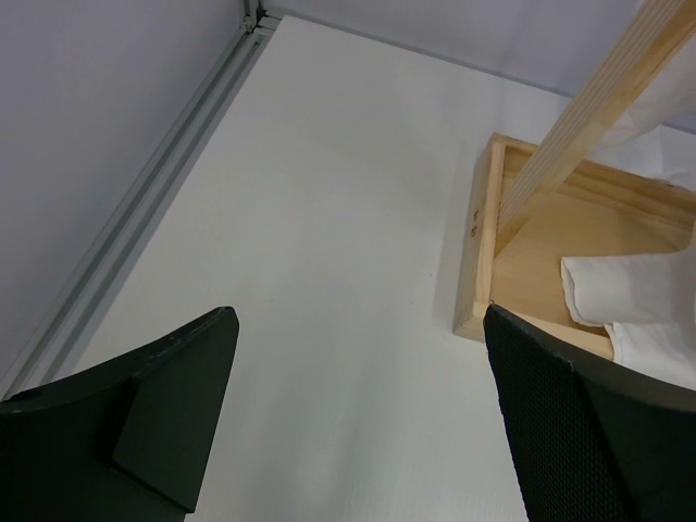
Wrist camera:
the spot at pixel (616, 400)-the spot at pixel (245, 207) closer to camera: spot at pixel (616, 400)
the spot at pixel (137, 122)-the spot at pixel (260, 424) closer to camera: spot at pixel (260, 424)
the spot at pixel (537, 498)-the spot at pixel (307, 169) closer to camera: spot at pixel (537, 498)
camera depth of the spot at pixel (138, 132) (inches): 18.5
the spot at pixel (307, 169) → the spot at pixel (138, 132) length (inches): 7.5
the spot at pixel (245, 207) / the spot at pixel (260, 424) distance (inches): 8.8
